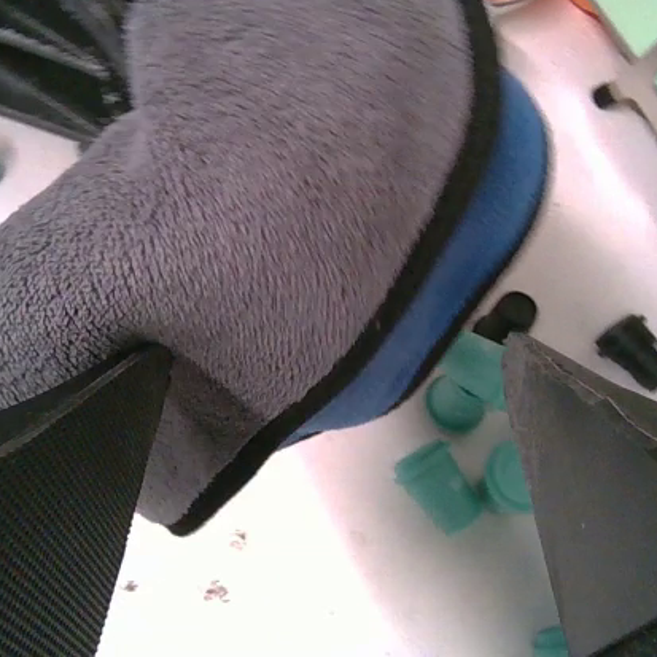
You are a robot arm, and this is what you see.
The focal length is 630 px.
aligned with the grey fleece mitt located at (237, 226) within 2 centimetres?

No.

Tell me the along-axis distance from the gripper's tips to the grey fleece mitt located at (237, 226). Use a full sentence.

Moving straight along its axis, the tool tip reaches the level of the grey fleece mitt located at (237, 226) after 9 millimetres.

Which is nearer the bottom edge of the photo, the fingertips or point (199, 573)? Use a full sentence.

Point (199, 573) is nearer the bottom of the photo than the fingertips.

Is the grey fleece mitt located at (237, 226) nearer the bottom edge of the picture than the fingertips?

No.

